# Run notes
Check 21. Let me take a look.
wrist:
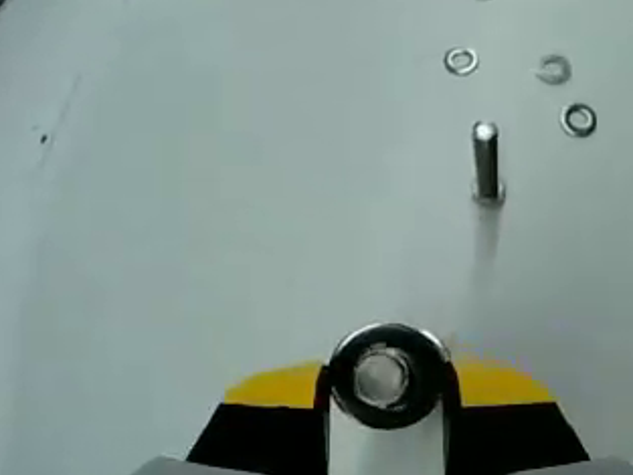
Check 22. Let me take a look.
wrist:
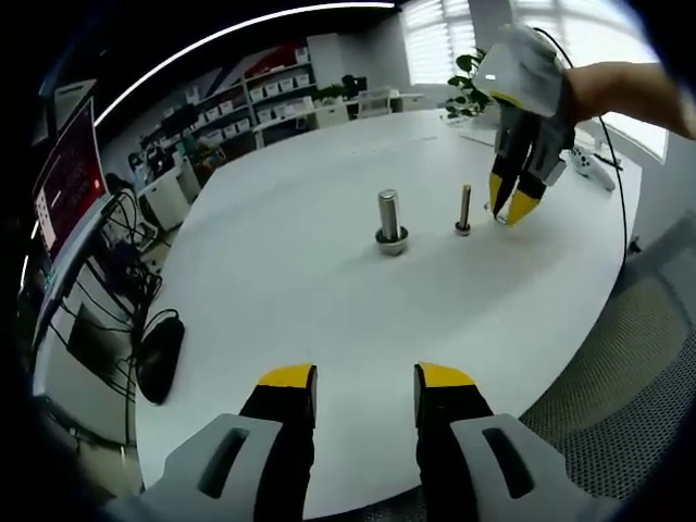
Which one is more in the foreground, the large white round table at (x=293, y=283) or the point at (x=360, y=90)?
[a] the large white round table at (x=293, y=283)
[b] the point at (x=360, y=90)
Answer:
a
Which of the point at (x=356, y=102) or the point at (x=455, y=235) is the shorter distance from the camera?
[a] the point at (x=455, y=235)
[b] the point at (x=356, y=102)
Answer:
a
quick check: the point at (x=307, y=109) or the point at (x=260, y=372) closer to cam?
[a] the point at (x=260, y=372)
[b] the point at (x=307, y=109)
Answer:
a
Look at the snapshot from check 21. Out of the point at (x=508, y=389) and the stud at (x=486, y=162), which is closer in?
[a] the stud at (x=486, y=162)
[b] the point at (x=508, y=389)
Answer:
b
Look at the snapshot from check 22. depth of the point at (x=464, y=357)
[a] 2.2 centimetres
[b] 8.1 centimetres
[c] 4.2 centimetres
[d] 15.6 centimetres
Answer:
d
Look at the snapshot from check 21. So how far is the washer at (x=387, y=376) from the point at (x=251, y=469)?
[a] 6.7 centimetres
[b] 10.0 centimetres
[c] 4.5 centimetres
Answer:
a
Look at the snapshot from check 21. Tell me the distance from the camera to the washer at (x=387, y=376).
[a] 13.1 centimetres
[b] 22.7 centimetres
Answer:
a
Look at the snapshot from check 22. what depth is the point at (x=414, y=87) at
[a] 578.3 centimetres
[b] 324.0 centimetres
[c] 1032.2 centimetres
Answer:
b
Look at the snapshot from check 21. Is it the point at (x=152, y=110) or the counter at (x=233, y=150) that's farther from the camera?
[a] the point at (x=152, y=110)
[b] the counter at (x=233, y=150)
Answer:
a
